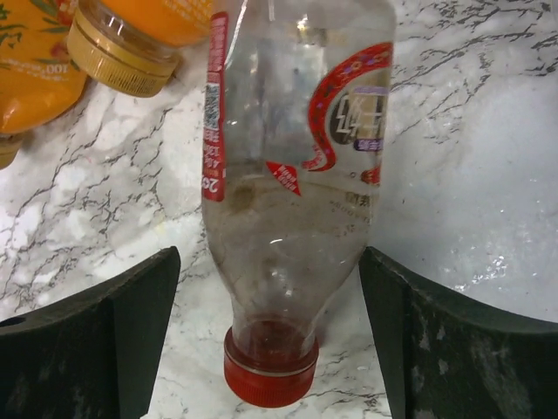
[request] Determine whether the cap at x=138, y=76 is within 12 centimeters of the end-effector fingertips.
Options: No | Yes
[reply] Yes
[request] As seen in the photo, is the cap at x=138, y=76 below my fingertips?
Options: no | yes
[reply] no
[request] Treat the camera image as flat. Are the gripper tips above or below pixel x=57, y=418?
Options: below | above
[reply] above
